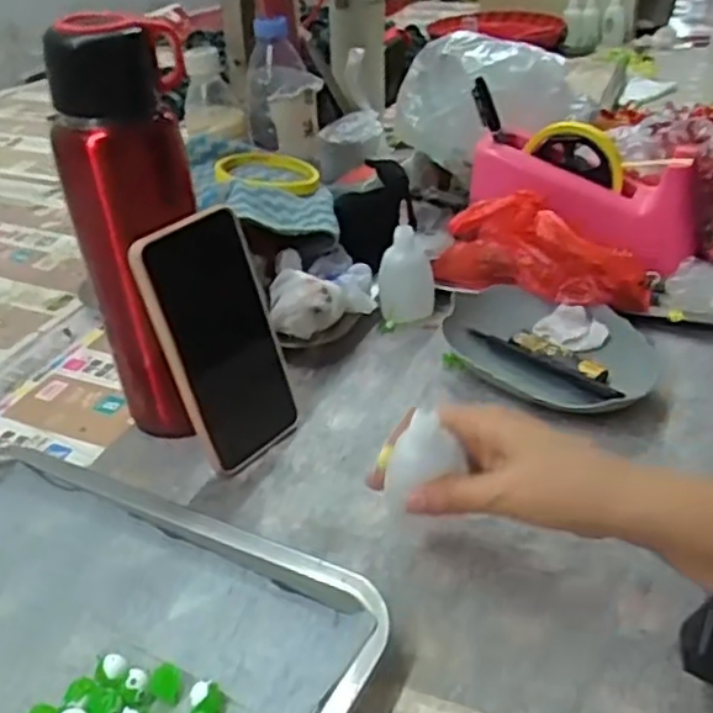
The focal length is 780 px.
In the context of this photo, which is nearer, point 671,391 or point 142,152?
point 142,152

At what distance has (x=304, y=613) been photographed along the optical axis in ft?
1.356

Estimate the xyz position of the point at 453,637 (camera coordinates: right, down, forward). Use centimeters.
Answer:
(5.0, 14.5, 40.3)

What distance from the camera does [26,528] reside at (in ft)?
1.557

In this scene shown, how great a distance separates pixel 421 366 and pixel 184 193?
21.6cm

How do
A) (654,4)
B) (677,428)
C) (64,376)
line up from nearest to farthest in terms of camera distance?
(677,428) → (64,376) → (654,4)

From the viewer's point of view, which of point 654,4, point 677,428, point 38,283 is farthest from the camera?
point 654,4

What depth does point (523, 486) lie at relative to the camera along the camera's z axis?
37.8cm

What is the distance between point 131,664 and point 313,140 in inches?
21.46

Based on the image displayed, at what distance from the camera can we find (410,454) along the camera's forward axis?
1.331 ft

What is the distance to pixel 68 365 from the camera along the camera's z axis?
63.8 centimetres

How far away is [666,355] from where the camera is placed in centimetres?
57.5

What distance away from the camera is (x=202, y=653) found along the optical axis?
0.403m

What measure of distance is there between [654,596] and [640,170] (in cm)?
39.2

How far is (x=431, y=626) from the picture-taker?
41.0 centimetres

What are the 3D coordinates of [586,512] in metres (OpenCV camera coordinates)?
(0.111, 0.076, 0.378)

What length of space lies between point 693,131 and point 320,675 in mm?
556

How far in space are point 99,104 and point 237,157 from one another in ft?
0.978

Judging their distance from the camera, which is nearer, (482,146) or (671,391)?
(671,391)

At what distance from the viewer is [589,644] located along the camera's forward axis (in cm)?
39.2

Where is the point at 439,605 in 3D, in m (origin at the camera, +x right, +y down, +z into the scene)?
(0.045, 0.134, 0.421)

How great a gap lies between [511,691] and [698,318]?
1.123ft

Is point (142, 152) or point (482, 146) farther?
point (482, 146)
